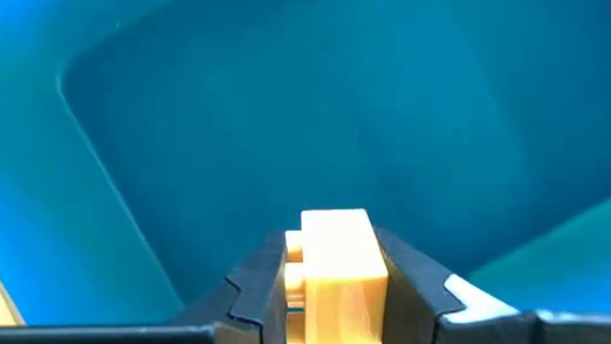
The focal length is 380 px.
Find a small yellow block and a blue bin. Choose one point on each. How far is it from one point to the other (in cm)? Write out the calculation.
Small yellow block: at (344, 265), depth: about 8.4 cm
Blue bin: at (157, 107), depth: about 16.1 cm
Offset across the image: about 8.5 cm
Depth offset = 16.1 - 8.4 = 7.7 cm
Straight-line distance = sqrt(offset across the image^2 + depth offset^2) = sqrt(8.5^2 + 7.7^2) = 11.5 cm
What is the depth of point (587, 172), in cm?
16.0
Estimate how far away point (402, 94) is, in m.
0.161
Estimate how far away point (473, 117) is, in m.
0.161
